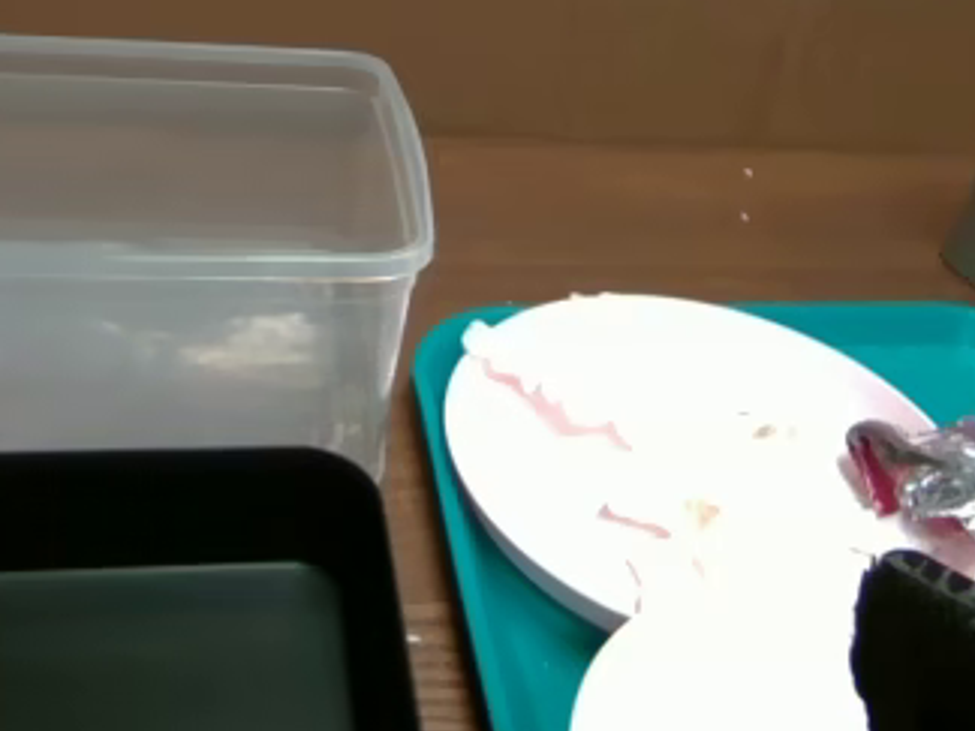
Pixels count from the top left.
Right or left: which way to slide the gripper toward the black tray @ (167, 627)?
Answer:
Left.
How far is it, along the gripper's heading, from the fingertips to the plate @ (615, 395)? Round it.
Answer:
10 inches.
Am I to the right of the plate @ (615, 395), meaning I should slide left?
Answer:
No.
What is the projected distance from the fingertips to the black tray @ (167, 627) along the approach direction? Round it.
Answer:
5 inches.
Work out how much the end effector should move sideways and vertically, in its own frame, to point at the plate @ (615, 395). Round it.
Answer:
Right 3 inches and down 6 inches.
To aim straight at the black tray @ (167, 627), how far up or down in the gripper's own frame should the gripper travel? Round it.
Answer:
Down 6 inches.
